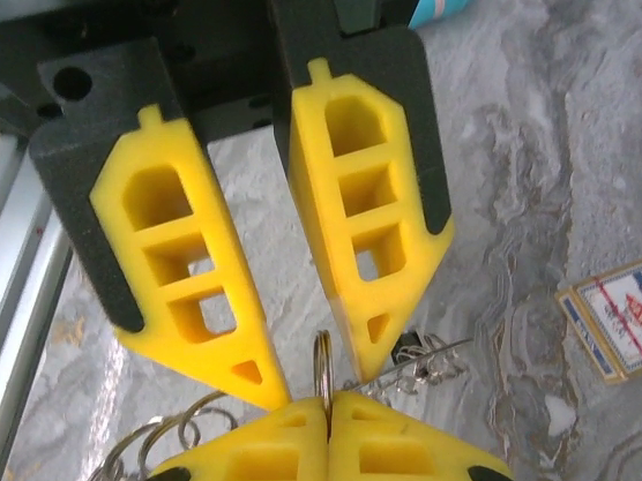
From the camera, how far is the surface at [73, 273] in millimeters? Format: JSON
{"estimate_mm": 265}
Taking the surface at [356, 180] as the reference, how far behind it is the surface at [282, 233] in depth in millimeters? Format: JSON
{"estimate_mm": 198}
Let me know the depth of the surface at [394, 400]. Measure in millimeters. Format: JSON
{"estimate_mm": 249}
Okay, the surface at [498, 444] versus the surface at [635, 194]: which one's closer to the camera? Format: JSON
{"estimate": "surface at [498, 444]"}
